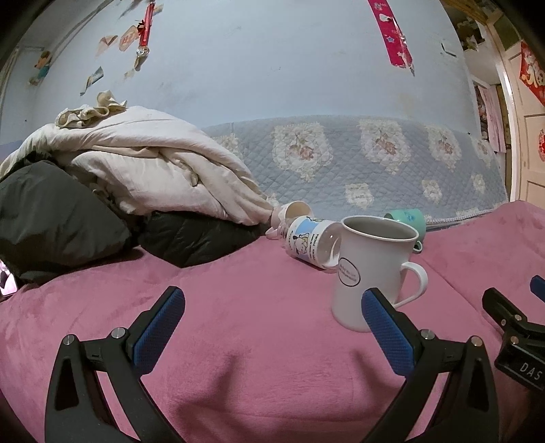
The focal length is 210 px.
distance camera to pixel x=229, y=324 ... 20.9 centimetres
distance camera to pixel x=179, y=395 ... 11.3 centimetres
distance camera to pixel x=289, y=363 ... 15.4 centimetres
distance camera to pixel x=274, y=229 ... 51.0 centimetres
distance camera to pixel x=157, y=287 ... 30.0 centimetres
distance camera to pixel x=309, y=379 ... 13.5 centimetres
